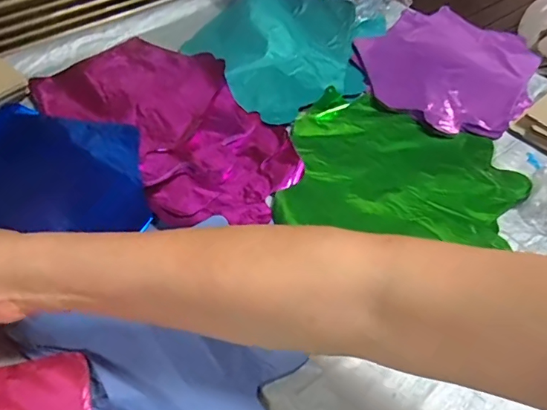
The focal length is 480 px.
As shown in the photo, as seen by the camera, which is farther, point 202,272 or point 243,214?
point 243,214

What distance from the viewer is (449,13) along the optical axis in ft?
2.266

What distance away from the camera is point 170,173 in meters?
0.505

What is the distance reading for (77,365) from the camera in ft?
1.205

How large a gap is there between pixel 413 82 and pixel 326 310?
1.399 ft

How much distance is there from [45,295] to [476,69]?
58.5 centimetres

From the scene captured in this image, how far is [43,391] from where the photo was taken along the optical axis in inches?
14.12

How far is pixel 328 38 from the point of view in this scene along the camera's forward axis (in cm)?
64.3

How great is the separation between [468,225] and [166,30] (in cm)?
49.9

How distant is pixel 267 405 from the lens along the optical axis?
0.359 metres

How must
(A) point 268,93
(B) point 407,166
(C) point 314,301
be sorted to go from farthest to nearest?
(A) point 268,93
(B) point 407,166
(C) point 314,301

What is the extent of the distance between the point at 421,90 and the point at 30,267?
48.4 centimetres

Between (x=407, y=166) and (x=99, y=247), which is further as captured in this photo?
(x=407, y=166)

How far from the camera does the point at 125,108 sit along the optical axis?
0.578 metres

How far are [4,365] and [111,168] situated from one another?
0.706 ft

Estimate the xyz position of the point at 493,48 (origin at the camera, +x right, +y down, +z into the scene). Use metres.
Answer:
(0.302, -0.215, 0.655)

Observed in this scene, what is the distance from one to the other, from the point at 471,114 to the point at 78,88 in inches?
19.41

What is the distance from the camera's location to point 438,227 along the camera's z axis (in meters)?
0.466

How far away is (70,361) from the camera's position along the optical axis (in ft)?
1.212

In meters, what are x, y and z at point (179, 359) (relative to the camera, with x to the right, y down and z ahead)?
(-0.074, 0.122, 0.376)

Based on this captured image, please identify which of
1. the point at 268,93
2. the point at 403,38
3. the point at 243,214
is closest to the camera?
the point at 243,214

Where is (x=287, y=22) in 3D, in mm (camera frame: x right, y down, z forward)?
(20, -248, 647)

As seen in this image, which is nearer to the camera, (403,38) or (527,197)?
(527,197)
